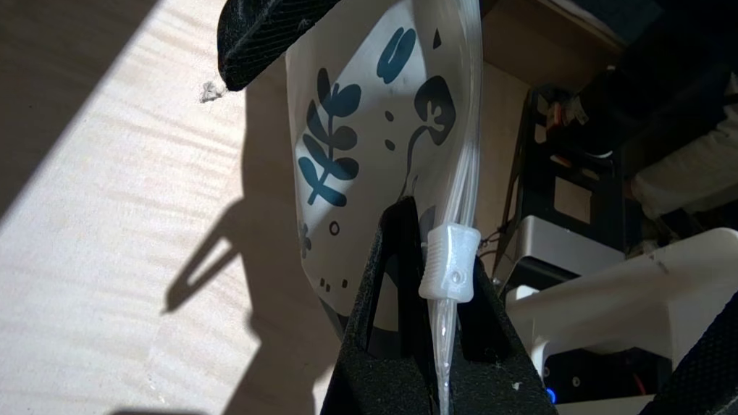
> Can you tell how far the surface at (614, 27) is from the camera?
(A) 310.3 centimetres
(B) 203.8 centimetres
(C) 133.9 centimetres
(C) 133.9 centimetres
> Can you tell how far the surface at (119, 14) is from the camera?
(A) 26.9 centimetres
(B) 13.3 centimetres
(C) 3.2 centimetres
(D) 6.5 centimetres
(A) 26.9 centimetres
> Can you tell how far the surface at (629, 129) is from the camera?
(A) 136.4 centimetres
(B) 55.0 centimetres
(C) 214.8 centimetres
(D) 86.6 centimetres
(B) 55.0 centimetres
